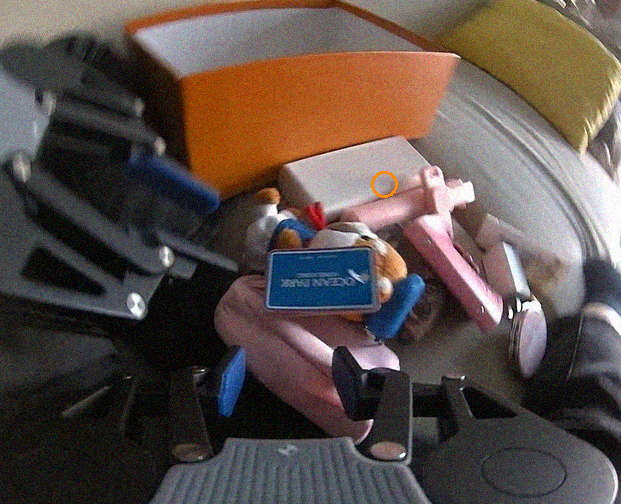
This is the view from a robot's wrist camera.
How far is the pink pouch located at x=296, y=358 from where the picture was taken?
17.4 cm.
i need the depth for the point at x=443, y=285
24.8 cm.
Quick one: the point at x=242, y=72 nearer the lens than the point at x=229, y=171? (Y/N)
Y.
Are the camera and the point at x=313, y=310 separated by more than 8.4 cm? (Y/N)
Y.
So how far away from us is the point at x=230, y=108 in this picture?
20.6 cm.
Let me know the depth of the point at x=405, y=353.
23.9 cm.
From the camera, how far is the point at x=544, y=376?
22.6 cm.
